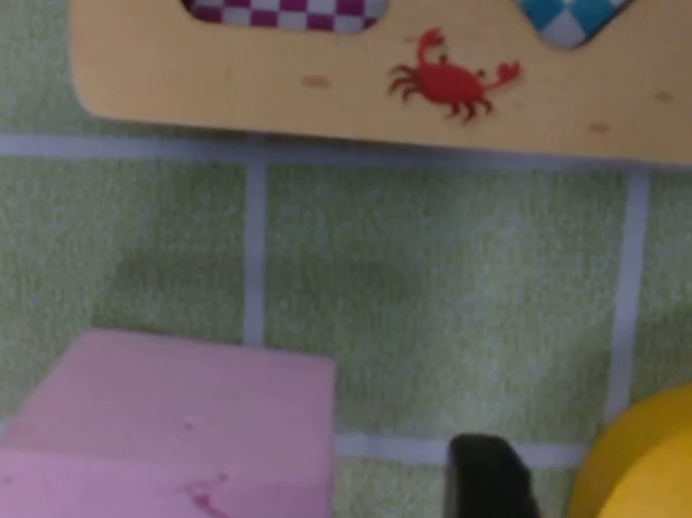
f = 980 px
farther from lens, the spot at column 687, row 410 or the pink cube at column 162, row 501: the spot at column 687, row 410
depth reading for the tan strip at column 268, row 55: 115 mm
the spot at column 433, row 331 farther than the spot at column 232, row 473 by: 33 mm
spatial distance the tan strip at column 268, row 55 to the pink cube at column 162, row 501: 52 mm
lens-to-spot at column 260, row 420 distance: 110 mm
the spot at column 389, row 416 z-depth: 134 mm
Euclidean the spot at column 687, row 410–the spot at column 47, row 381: 79 mm
